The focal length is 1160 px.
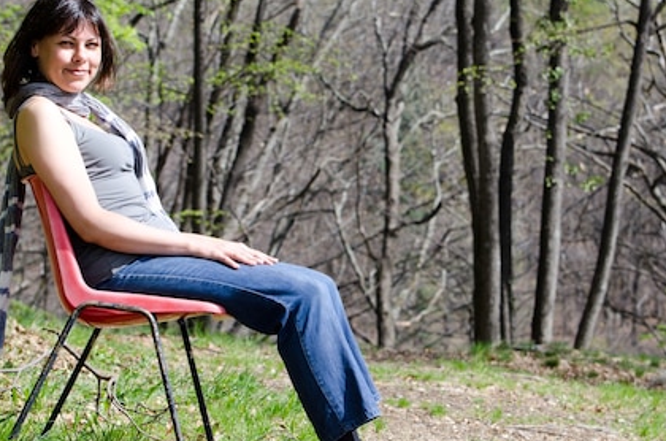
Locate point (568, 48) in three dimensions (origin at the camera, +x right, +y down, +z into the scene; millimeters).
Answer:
(2574, -1882, 12561)

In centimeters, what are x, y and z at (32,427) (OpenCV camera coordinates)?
(-104, 72, 407)

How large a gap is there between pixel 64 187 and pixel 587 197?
21557 mm

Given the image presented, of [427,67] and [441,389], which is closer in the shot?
[441,389]

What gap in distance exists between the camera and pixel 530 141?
2562 cm

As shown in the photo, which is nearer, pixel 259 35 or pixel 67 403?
pixel 67 403

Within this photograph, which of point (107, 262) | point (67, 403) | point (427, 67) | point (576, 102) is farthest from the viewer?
point (427, 67)

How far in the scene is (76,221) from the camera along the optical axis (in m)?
3.51

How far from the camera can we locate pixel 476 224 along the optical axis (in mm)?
12121

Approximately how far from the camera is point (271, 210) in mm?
23959

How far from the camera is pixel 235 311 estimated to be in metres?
3.48

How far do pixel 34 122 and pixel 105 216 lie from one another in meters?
0.36

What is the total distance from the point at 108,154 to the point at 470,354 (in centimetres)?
751

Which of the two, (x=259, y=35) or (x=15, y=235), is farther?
(x=259, y=35)

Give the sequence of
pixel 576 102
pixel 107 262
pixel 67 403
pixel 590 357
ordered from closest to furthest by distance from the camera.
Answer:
1. pixel 107 262
2. pixel 67 403
3. pixel 590 357
4. pixel 576 102

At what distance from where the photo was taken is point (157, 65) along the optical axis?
1810 centimetres

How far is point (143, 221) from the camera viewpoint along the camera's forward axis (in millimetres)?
3791

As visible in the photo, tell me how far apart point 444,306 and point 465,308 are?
159cm

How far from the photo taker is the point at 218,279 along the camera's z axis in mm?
3499

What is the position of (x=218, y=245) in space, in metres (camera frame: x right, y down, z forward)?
(-0.35, 0.08, 3.56)

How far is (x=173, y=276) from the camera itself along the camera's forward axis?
3530mm

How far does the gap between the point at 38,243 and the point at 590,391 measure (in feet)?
64.7

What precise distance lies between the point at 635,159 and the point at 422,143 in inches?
193
